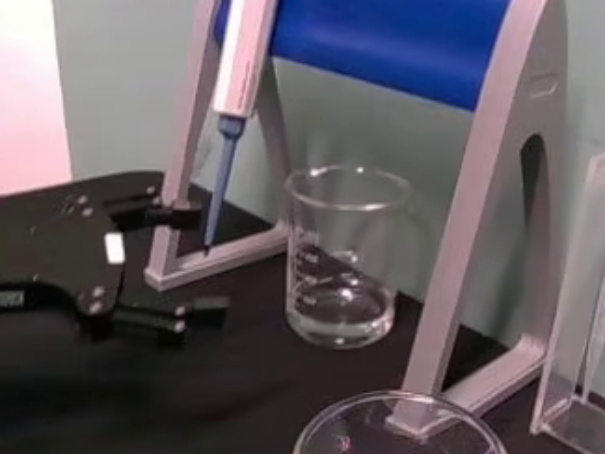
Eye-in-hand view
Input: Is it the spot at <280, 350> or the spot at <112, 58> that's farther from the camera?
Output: The spot at <112, 58>.
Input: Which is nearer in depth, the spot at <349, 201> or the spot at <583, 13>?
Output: The spot at <583, 13>.
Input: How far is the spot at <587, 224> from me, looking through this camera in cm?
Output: 40.7 centimeters.
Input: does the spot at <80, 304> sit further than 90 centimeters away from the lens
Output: Nope.
